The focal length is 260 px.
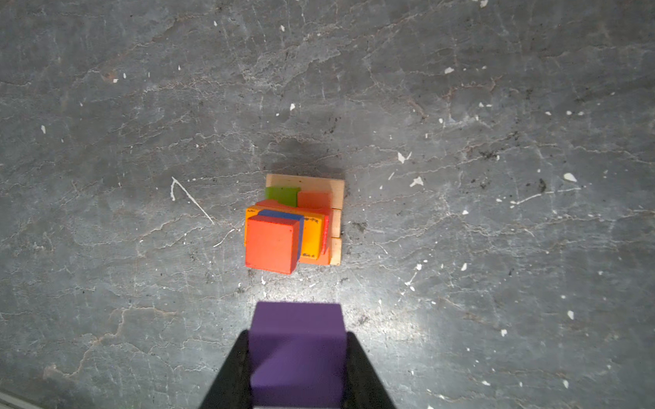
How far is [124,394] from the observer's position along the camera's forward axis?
0.32 meters

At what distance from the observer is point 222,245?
27.5 cm

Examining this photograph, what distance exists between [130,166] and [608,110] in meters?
0.45

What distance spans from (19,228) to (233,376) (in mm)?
476

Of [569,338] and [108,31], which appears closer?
[569,338]

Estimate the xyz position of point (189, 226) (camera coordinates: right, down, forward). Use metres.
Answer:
(-0.156, 0.023, 0.278)

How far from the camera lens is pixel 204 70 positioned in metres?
0.25

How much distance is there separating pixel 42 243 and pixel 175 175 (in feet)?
0.77

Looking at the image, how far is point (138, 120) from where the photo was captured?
10.72 inches

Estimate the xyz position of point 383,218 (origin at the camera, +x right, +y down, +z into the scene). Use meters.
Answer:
(0.050, 0.012, 0.249)

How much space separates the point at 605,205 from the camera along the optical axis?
0.739 ft

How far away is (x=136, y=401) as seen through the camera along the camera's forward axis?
0.32 metres

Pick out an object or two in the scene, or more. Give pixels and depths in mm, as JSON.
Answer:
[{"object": "purple block", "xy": [297, 364], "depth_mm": 81}]

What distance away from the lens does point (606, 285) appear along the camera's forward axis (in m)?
0.23

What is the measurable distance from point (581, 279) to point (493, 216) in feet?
0.26

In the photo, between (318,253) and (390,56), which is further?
(390,56)

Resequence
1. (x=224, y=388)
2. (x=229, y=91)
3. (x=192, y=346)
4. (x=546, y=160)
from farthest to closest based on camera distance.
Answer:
(x=192, y=346)
(x=229, y=91)
(x=546, y=160)
(x=224, y=388)

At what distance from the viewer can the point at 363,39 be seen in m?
0.23
